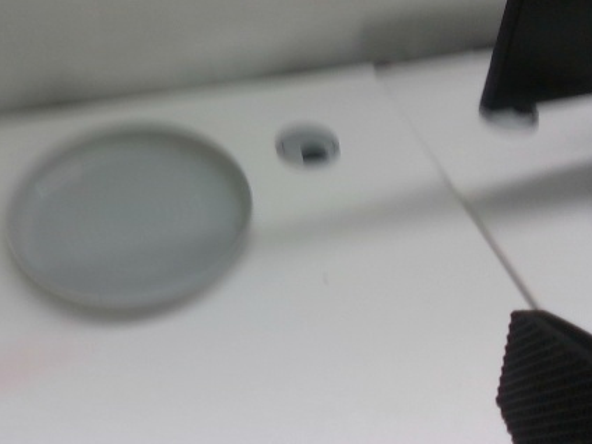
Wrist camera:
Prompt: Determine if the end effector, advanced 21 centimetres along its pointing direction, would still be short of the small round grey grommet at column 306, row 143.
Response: Yes

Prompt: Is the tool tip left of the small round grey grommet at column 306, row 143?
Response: Yes

